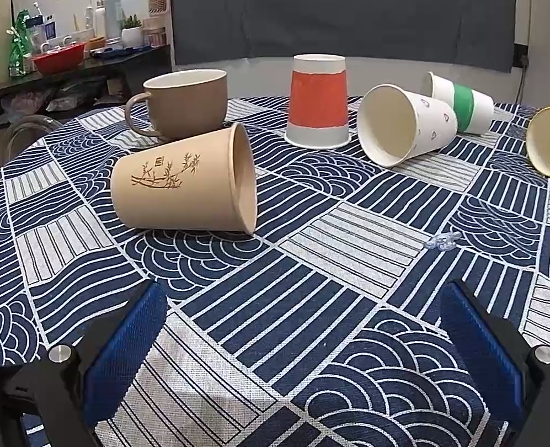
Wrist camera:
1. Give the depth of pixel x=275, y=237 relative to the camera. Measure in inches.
8.7
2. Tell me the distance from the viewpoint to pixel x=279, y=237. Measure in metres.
0.220
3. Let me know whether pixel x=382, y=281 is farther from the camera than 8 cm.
Yes
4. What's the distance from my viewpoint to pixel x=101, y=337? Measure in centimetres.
7.7
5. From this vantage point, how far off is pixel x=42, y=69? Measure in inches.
28.5
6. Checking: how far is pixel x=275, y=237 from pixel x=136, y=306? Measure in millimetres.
134
